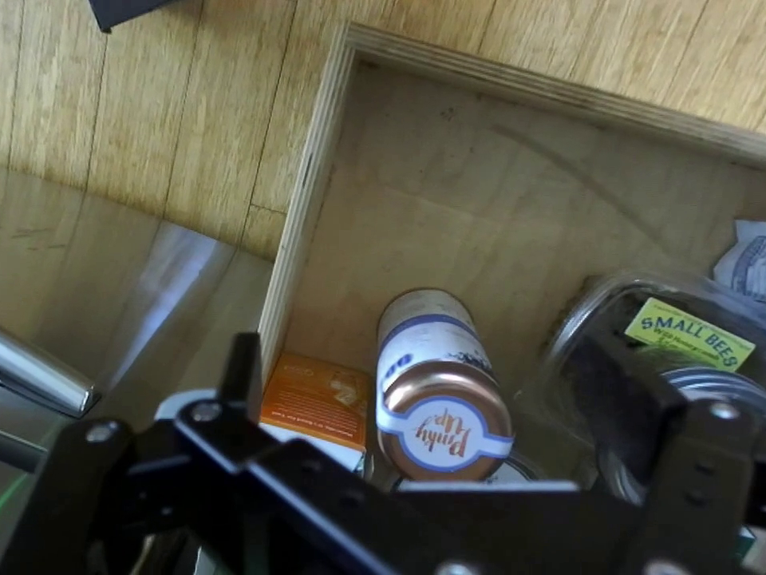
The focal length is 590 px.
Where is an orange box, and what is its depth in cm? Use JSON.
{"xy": [317, 399], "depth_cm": 37.7}
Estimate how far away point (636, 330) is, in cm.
33.6
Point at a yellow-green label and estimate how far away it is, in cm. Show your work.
Position in the image: (691, 334)
Endpoints: (636, 314), (743, 363)
Span in the image = √((743 − 636)² + (363 − 314)²) = 118 px
Actual span ≈ 6.6 cm
Depth = focal length × actual span / span in the image = 590 × 6.6 / 118 = 33.0 cm
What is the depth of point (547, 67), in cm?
83.8
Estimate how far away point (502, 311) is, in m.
0.405
